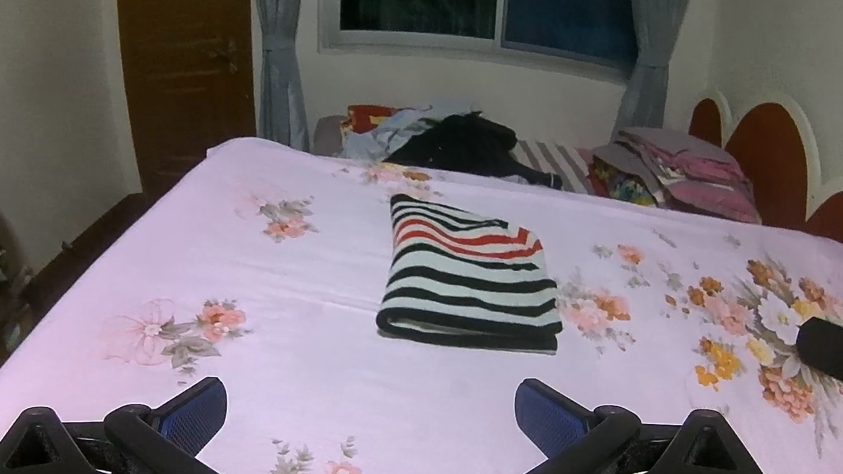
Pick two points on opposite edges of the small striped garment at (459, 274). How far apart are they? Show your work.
Actual size ≈ 22.0 cm
Endpoints: (390, 266), (556, 286)
Size in the image = √((556 - 390)² + (286 - 266)²) = 167 px
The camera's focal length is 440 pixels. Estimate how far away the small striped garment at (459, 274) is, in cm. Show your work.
Distance from the camera = focal length · actual size / size in the image = 440 · 22.0 / 167 = 58.0 cm
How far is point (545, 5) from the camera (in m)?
1.751
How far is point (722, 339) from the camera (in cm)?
49.9
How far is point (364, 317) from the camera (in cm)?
52.0
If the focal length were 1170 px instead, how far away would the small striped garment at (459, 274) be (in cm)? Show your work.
Distance from the camera = focal length · actual size / size in the image = 1170 · 22.0 / 167 = 154.1 cm
